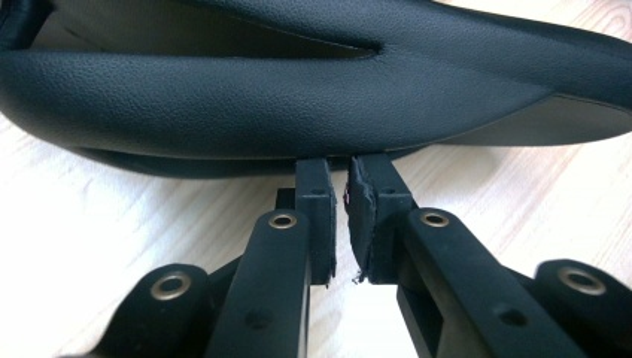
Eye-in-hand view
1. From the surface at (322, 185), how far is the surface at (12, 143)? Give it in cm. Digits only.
17.3
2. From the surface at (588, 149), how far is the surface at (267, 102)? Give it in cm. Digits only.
21.7
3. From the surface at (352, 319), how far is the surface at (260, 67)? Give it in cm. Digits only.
12.5
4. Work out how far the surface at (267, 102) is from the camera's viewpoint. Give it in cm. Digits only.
8.7
